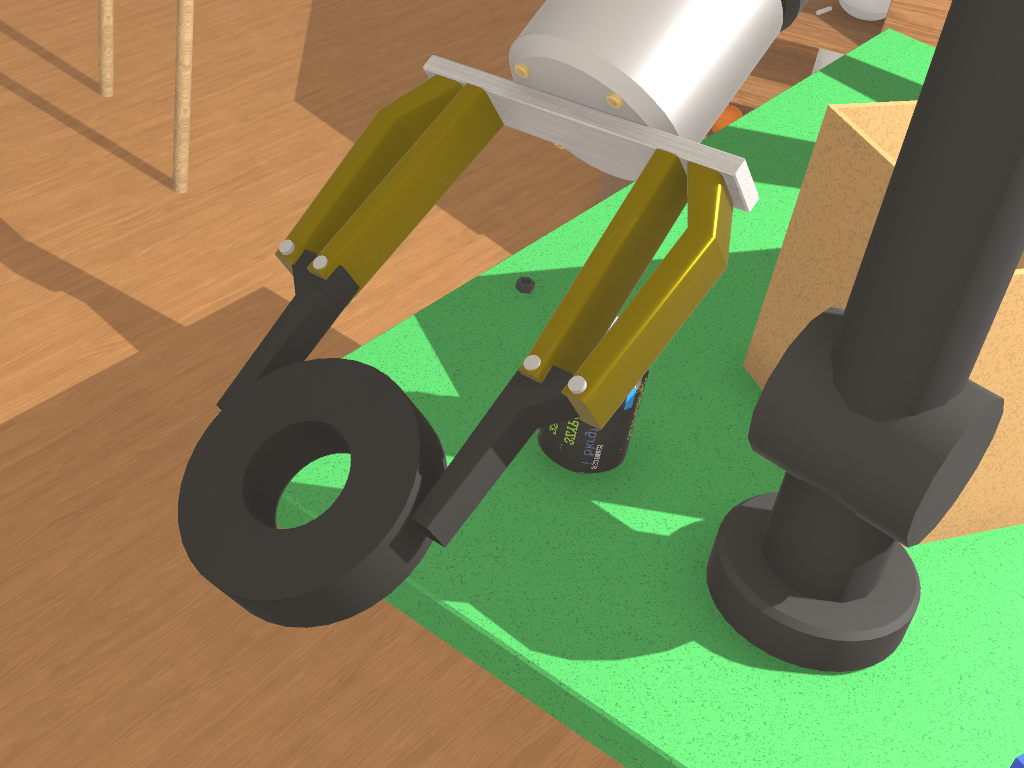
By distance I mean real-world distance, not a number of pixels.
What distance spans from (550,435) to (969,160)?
1.204 feet

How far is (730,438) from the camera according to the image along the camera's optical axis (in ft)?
3.411

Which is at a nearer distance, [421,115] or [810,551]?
[421,115]

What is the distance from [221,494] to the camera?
396 mm

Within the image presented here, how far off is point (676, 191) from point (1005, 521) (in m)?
0.685

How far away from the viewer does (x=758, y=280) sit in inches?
47.69

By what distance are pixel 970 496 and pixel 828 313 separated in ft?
0.705

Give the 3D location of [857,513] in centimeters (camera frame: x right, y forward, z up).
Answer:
(19.4, 82.8, -7.3)

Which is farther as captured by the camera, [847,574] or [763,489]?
[763,489]

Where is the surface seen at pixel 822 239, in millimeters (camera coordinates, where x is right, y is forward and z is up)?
(211, 1002, 98)

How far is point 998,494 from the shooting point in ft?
3.222

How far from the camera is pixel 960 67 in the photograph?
0.675 metres

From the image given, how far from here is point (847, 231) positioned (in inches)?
38.40

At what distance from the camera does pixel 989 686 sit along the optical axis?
89.0cm

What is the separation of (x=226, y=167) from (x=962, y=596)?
2.124 metres

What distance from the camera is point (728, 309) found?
117.0 centimetres

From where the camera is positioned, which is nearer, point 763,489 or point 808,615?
point 808,615
